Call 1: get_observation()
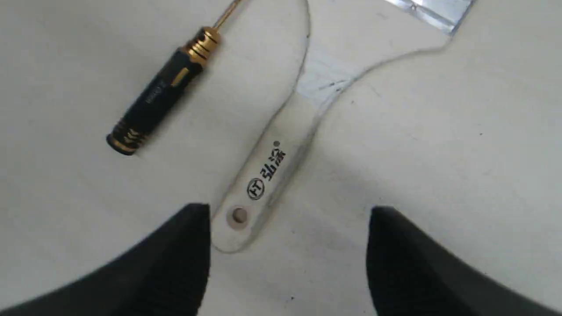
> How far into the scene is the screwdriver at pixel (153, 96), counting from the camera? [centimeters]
22.5 centimetres.
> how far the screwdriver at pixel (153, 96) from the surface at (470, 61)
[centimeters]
17.5 centimetres.
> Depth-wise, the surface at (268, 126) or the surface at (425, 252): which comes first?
The surface at (425, 252).
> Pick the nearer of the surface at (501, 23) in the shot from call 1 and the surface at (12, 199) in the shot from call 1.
The surface at (501, 23) in the shot from call 1.
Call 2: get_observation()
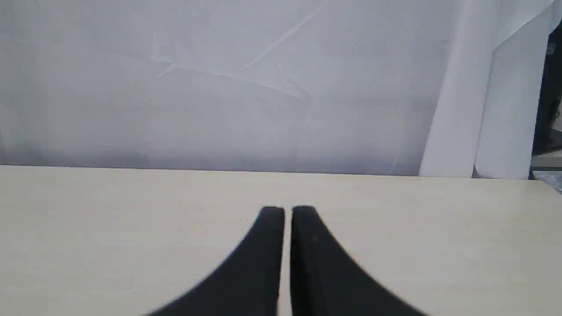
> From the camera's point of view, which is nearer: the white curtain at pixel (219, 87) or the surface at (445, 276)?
The surface at (445, 276).
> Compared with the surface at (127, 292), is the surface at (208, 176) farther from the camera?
Yes.
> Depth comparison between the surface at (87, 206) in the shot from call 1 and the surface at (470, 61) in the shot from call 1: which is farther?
The surface at (87, 206) in the shot from call 1.
